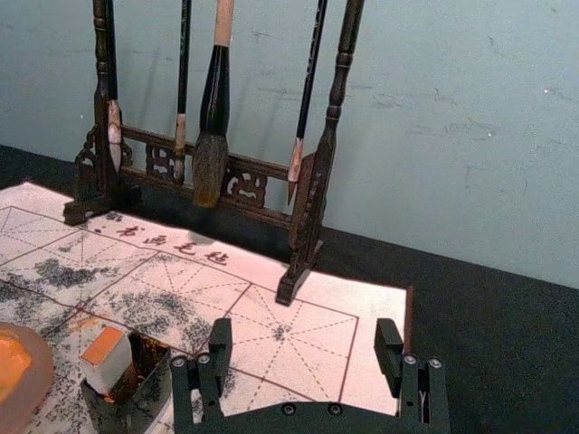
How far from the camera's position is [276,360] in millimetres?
252

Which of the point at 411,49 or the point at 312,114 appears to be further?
the point at 312,114

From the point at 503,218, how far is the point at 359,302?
218 mm

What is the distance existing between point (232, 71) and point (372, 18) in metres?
0.18

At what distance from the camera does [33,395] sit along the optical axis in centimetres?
19.6

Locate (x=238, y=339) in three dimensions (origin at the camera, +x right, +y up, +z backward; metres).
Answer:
(-0.036, -0.091, -0.264)

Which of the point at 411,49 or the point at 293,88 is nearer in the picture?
the point at 411,49

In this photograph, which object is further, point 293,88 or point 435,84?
point 293,88

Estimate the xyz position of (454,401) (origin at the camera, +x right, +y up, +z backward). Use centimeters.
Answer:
(11.4, -12.6, -24.1)

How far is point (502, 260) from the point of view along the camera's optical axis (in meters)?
0.43

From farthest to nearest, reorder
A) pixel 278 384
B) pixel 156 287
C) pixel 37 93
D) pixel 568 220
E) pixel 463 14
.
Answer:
pixel 37 93
pixel 568 220
pixel 463 14
pixel 156 287
pixel 278 384

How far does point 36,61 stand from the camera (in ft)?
1.71

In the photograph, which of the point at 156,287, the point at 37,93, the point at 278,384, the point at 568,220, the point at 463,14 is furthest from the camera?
the point at 37,93

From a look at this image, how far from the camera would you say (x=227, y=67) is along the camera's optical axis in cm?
29.7

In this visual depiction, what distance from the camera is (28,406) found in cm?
19.2

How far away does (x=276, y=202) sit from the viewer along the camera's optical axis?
477mm

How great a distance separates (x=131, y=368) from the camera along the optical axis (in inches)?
6.85

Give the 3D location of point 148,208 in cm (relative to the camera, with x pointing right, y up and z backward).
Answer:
(-17.4, 1.1, -44.6)

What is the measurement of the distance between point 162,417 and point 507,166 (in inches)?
16.05

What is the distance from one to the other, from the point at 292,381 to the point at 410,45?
352mm

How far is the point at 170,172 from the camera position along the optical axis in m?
0.38

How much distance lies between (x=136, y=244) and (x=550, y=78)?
45.5cm

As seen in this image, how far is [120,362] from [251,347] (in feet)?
0.38
